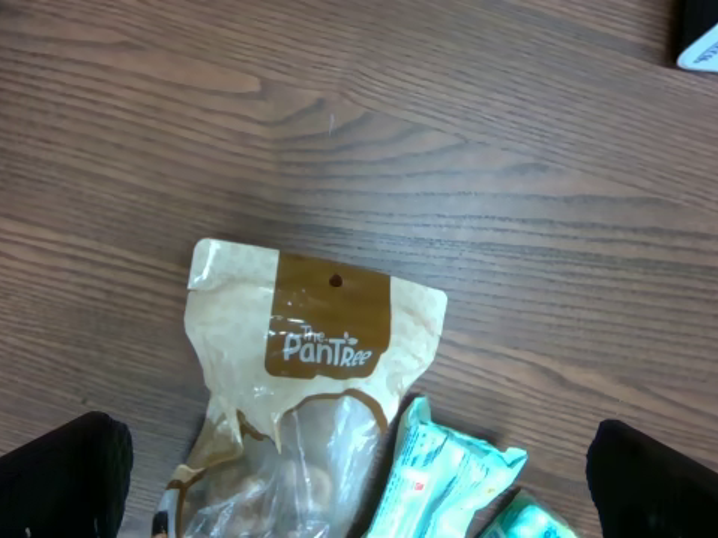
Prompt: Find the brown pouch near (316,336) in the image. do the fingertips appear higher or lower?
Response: The fingertips are lower in the image.

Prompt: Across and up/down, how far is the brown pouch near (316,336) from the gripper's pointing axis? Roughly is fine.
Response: It's 2 cm left and 7 cm down in the gripper's frame.

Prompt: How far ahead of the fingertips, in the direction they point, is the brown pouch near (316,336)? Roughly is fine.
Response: Estimated 14 cm.

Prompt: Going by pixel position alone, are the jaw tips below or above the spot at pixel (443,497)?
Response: The jaw tips appear above the spot at pixel (443,497) in the photo.

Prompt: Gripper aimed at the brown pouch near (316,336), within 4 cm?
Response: no

